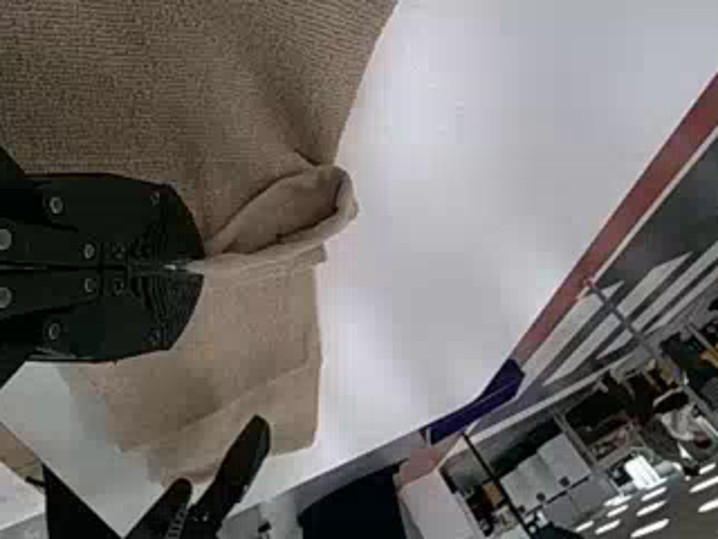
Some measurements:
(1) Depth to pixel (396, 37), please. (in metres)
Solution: 0.238 m.
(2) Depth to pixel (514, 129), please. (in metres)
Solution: 0.340 m.
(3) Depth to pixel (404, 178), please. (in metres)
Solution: 0.325 m.
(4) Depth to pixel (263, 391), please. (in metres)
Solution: 0.423 m.
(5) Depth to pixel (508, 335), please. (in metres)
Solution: 0.708 m.
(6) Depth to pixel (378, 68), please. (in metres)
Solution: 0.248 m.
